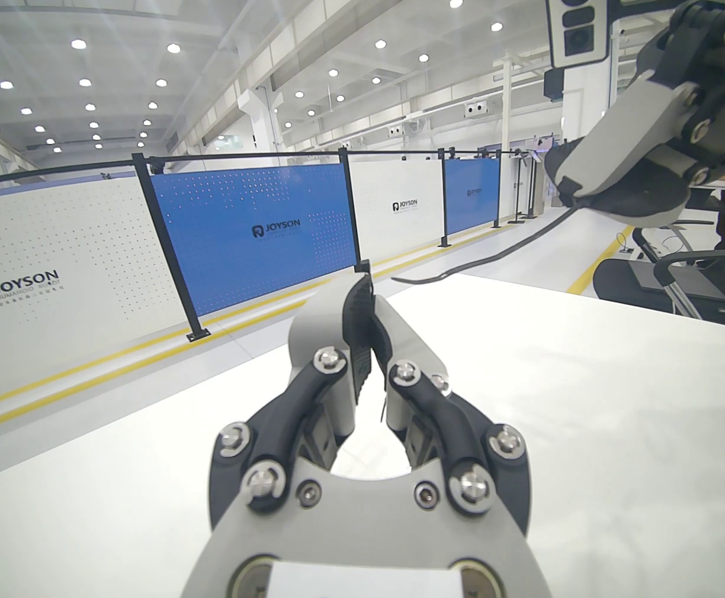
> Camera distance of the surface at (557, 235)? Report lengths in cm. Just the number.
304.6
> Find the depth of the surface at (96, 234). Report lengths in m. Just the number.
1.505
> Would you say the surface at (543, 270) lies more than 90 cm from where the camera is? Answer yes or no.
Yes.
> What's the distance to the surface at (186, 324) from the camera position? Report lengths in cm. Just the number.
194.7
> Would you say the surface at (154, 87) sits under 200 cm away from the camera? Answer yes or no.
No.
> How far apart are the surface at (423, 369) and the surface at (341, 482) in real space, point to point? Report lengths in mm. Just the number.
45
